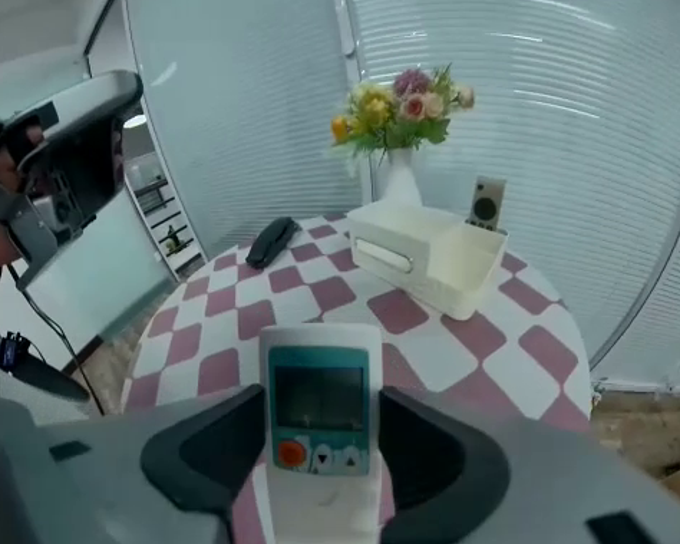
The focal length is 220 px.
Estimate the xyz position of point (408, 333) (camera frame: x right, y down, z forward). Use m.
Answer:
(0.092, 0.082, 0.280)

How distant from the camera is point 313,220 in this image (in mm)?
674

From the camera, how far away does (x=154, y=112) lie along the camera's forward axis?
0.725 meters

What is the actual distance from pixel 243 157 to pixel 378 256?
715mm

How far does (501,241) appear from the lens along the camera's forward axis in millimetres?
264

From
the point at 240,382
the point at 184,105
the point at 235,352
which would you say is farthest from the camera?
the point at 184,105

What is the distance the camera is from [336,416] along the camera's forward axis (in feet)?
0.265

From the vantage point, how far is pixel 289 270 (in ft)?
1.471

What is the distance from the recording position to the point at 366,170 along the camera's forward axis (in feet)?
1.992

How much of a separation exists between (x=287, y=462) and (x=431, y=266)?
0.902ft

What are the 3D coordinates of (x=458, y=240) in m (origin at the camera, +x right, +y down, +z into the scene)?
(0.176, -0.047, 0.303)

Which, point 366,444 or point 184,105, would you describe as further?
point 184,105

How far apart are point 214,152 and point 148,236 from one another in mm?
1404

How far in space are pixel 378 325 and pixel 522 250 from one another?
59.8cm

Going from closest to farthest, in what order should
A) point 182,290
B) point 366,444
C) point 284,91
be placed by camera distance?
point 366,444
point 182,290
point 284,91

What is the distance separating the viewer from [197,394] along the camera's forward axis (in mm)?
230

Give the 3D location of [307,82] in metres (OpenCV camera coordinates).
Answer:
(-0.086, -0.560, 0.521)

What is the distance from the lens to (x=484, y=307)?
0.969 ft

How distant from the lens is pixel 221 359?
0.904ft

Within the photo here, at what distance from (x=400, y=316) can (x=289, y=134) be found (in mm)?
664

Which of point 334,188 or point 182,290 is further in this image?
point 334,188

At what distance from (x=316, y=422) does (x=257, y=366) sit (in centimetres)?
21.6

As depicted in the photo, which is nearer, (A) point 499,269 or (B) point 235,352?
(B) point 235,352
